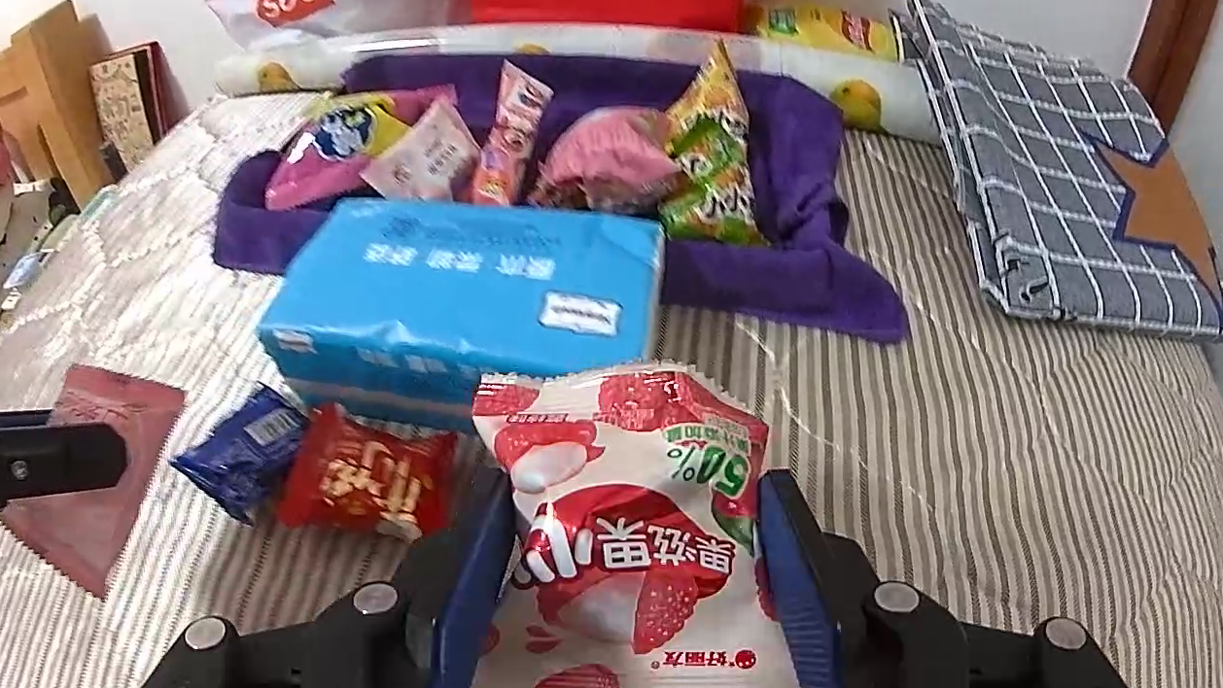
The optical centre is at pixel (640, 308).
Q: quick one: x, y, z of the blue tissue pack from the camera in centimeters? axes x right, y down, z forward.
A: -8.4, -1.2, 21.1
